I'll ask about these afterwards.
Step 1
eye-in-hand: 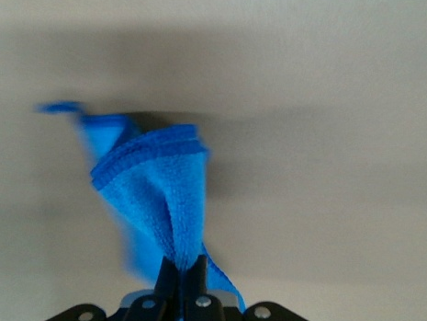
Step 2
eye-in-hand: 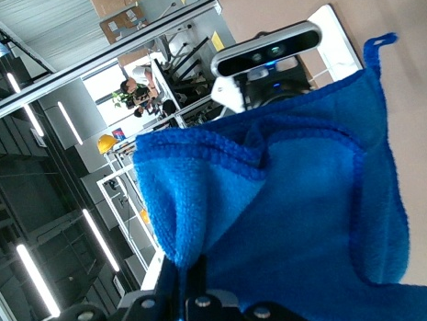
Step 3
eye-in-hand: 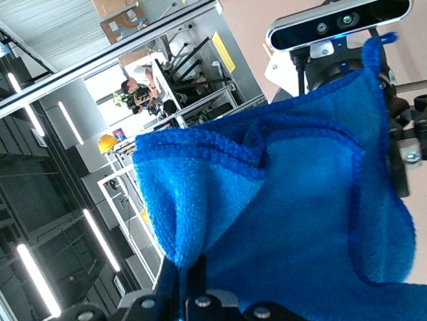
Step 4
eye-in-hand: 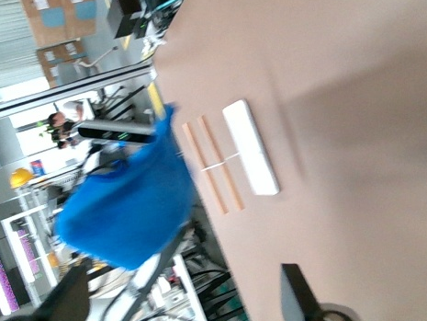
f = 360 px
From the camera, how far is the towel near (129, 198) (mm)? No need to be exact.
It's roughly 355 mm from the lens.
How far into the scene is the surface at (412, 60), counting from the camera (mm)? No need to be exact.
Roughly 437 mm from the viewpoint.
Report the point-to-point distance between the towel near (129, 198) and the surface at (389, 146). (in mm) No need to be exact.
Straight line: 379 mm.
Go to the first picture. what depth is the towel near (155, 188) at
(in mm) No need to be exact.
The camera is 139 mm from the towel near (155, 188).
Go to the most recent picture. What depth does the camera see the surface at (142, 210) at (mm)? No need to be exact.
Somewhere near 361 mm.
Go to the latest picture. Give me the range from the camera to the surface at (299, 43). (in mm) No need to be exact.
Somewhere near 603 mm.
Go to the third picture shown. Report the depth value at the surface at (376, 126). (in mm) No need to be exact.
The camera is 192 mm from the surface at (376, 126).
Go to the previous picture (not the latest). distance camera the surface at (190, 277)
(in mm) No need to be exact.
About 138 mm.
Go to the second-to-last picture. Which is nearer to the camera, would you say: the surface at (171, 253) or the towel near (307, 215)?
The surface at (171, 253) is nearer.
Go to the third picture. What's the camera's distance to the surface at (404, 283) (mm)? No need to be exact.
Around 165 mm.
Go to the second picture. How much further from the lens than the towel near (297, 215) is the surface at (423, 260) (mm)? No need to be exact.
by 709 mm
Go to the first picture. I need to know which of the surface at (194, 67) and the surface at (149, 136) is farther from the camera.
The surface at (194, 67) is further.
